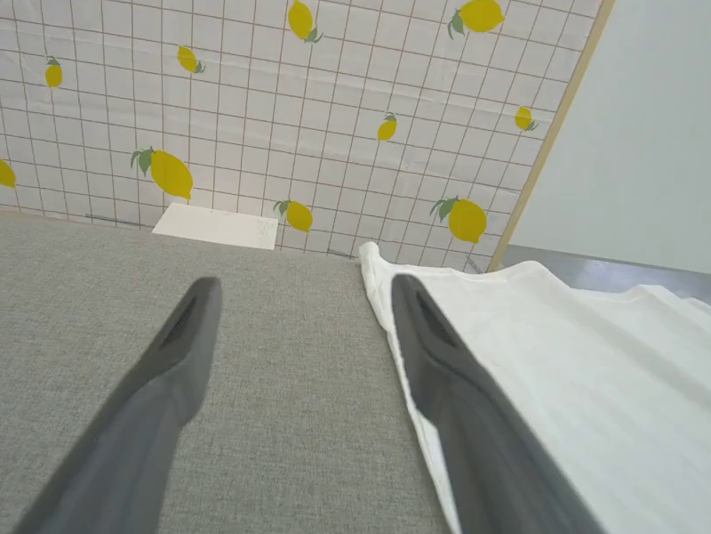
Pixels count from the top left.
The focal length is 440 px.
Give me the depth of the spot at (570, 230).
A) 0.697 m
B) 3.246 m
C) 1.944 m
D) 1.164 m
D
Let me know the depth of the lemon-patterned tiled panel near (219, 87).
A) 0.730 m
B) 0.400 m
A
Does the spot at (283, 397) lie beyond 0.1 m of the camera?
A) Yes
B) No
A
Could you estimate how far the spot at (49, 198) is from the camera?
A) 1.594 m
B) 0.807 m
C) 0.409 m
B
How far from the camera would you say the spot at (420, 219) is?
A) 0.907 m
B) 1.492 m
C) 2.453 m
A
Is it the case that the spot at (263, 29) is closer to the camera than the spot at (76, 258)?
A) Yes
B) No
B
